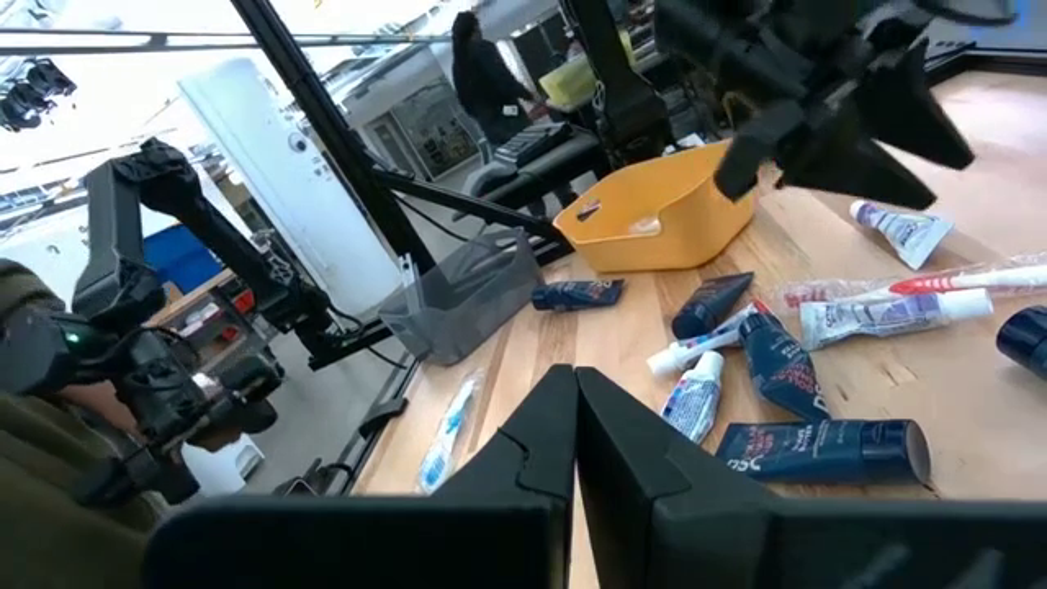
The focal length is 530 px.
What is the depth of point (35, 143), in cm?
329.6
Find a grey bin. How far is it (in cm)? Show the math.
Position in the image: (445, 313)
Endpoints: (404, 343), (533, 253)
Apparent size = sqrt((533 - 404)^2 + (343 - 253)^2) = 157 px
True size: about 20.0 cm
Depth = focal length * true size / apparent size = 530 * 20.0 / 157 = 67.5 cm
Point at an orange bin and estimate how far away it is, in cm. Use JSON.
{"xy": [642, 213], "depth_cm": 69.9}
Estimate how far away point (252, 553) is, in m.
0.034
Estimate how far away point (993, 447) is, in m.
0.237
